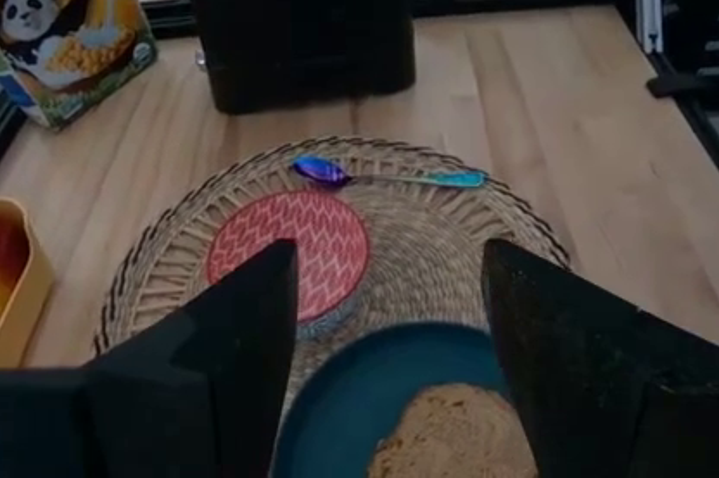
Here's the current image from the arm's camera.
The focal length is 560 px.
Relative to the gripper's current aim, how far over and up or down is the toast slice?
5.7 centimetres right, 22.0 centimetres down

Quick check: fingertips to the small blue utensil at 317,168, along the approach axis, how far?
~40.0 centimetres

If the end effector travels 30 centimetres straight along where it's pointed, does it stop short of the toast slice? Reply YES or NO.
NO

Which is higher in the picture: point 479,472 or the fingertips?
the fingertips

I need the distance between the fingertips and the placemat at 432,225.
~38.3 centimetres

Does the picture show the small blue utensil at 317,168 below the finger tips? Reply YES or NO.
NO

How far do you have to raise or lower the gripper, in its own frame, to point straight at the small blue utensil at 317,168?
12.0 centimetres down

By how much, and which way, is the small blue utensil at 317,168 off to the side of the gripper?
4.2 centimetres left

